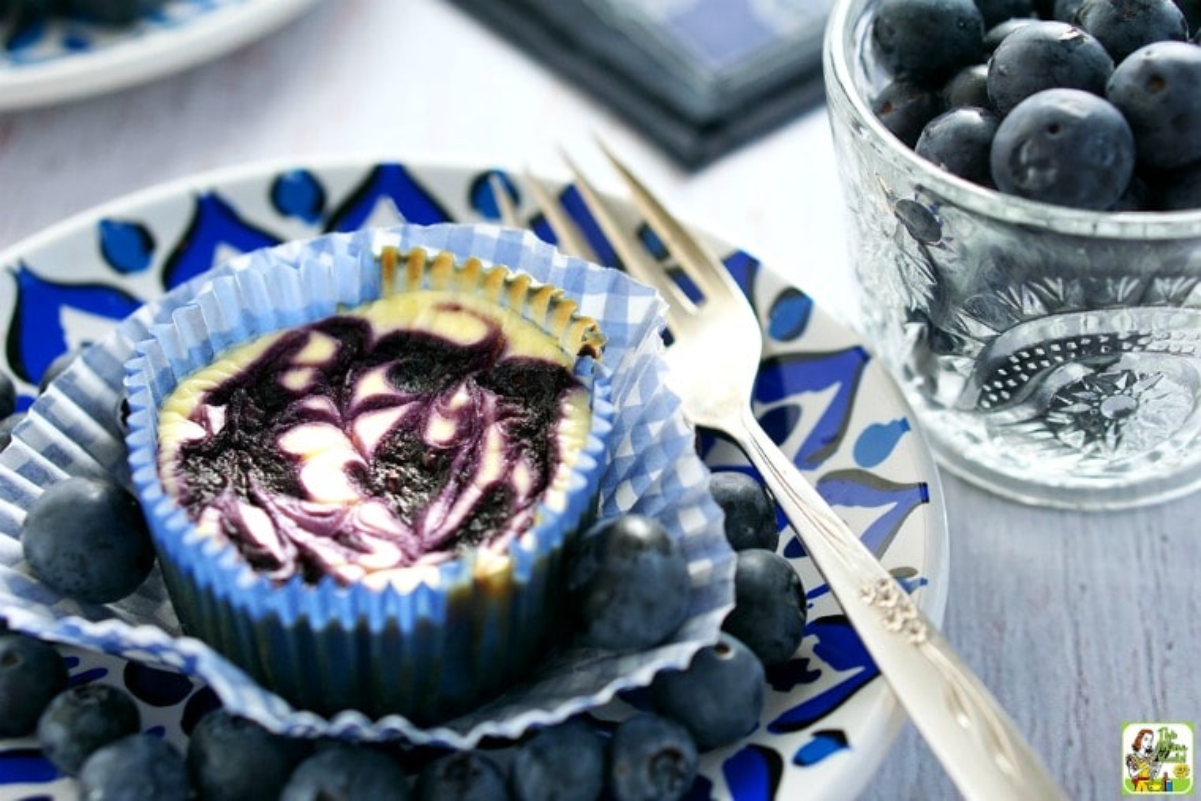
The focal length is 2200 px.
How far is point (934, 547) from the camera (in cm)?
28.0
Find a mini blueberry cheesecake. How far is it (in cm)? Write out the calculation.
Pixel: (373, 476)
Edges: (160, 561), (606, 381)
Span in the image = sqrt((606 - 160)^2 + (561 - 381)^2) = 481 px
Actual span ≈ 6.0 cm
Distance from the camera = focal length * actual span / span in the image = 2200 * 6.0 / 481 = 27.4 cm
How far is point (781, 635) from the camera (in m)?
0.268
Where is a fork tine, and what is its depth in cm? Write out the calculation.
Pixel: (628, 245)
Edges: (563, 154), (688, 310)
Span in the image = sqrt((688 - 563)^2 + (310 - 154)^2) = 200 px
Actual span ≈ 3.0 cm
Distance from the camera = focal length * actual span / span in the image = 2200 * 3.0 / 200 = 33.0 cm
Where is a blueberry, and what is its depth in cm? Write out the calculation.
Pixel: (1064, 150)
Edges: (993, 146), (1133, 155)
Span in the image = sqrt((1133 - 993)^2 + (155 - 146)^2) = 140 px
Actual span ≈ 1.8 cm
Distance from the camera = focal length * actual span / span in the image = 2200 * 1.8 / 140 = 28.3 cm
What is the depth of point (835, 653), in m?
0.272
